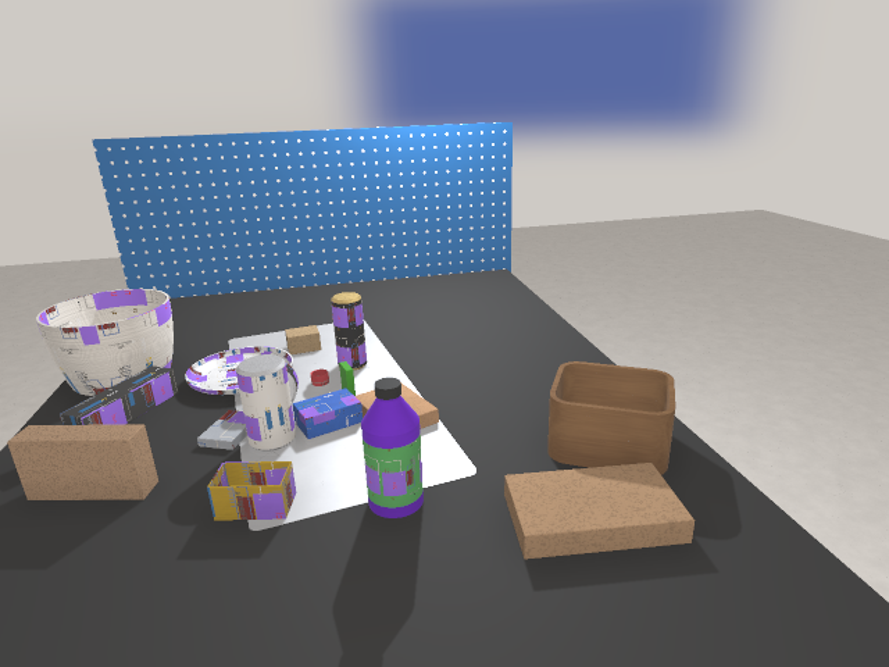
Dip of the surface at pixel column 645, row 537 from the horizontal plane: 90 degrees
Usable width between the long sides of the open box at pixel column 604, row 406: 12.0 cm
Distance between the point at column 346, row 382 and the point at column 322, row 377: 8.2 cm
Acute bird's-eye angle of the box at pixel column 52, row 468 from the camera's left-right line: 2 degrees
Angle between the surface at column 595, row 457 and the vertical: 0 degrees
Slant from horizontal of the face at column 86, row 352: 84 degrees
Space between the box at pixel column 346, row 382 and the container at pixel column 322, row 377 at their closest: 4.8 cm
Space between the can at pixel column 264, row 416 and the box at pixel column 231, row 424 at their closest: 1.0 cm
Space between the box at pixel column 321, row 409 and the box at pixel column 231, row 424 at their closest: 5.4 cm
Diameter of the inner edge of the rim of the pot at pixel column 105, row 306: 19.7 cm
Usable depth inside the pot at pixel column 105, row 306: 12.5 cm
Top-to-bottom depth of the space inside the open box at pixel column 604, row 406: 8.2 cm
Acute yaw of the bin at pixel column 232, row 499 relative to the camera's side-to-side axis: 1 degree
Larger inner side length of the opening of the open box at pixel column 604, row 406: 14.1 cm
